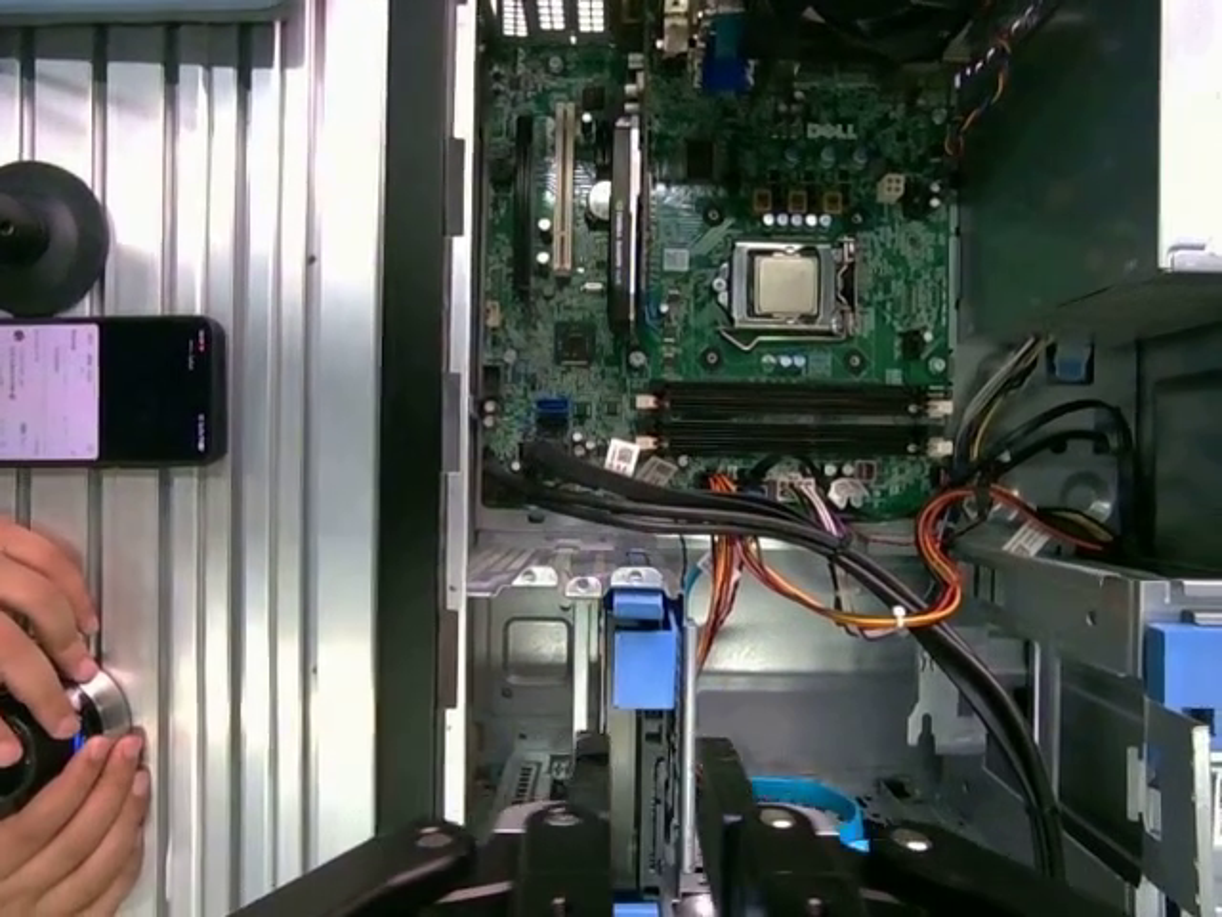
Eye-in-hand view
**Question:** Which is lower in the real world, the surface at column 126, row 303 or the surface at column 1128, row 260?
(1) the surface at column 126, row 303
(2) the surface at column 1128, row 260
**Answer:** 1

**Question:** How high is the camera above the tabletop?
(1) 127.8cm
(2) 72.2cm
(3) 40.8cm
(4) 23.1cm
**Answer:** 3

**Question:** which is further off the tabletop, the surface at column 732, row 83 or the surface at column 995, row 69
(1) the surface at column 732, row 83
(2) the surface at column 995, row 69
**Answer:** 2

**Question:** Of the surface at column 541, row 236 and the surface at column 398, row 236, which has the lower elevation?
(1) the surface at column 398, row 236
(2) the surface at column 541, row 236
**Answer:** 2

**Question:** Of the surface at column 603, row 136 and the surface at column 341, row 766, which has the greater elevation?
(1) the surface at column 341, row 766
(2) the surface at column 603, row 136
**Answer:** 2

